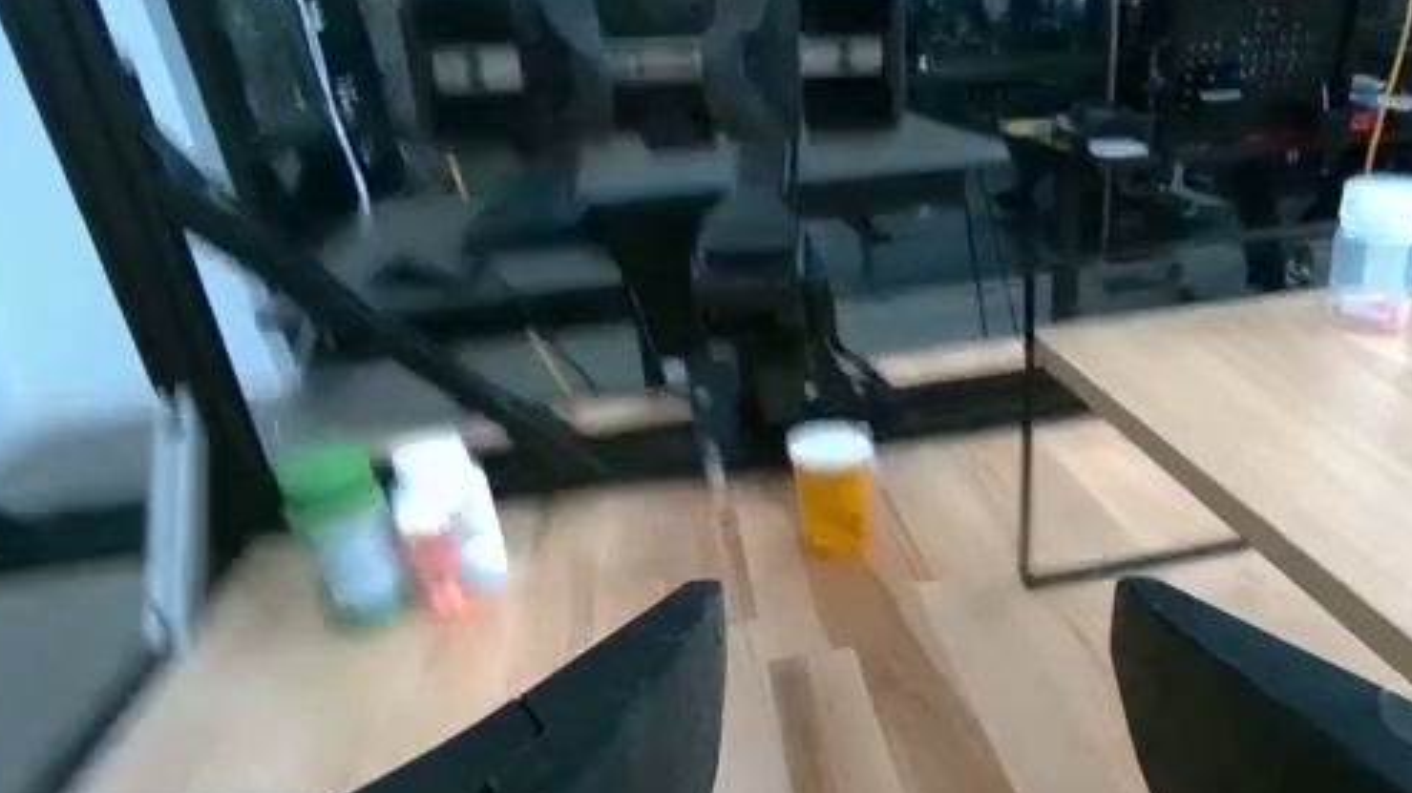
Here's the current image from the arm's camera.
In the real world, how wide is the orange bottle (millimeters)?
44

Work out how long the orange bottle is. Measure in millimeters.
80

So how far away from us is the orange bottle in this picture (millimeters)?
520

